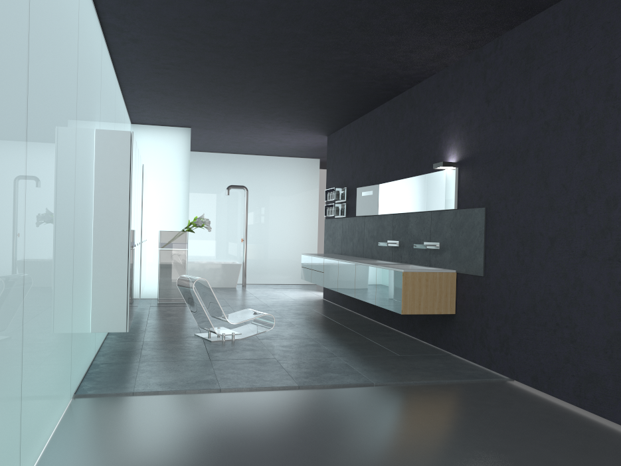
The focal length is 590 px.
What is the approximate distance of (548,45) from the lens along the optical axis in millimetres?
5814

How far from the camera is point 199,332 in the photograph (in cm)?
871

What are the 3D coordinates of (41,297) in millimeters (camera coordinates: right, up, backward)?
(-1730, -413, -3787)

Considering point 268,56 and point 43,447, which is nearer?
point 43,447

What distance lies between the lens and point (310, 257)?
11935 millimetres

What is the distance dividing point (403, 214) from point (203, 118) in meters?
4.99

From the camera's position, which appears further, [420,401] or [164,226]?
[164,226]

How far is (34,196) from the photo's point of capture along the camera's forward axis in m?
3.52

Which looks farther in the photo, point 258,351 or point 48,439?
point 258,351

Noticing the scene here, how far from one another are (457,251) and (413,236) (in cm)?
140

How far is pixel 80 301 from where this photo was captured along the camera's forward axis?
554 cm

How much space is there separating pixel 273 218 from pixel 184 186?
15.5 feet

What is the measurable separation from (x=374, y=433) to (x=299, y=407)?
0.84 meters

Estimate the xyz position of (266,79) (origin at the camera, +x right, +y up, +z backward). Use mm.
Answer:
(-655, 2288, -8841)

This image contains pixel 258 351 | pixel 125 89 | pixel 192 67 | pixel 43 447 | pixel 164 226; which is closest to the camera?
pixel 43 447

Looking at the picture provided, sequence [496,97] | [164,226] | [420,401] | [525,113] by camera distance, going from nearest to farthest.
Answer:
[420,401] < [525,113] < [496,97] < [164,226]

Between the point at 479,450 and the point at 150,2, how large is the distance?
512 cm

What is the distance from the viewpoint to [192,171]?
55.0ft

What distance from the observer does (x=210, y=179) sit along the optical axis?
16893mm

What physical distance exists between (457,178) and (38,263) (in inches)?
210

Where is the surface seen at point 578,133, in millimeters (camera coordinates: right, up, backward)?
(2432, 908, -5357)

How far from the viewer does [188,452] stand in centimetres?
400

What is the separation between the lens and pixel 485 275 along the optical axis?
6.82 meters
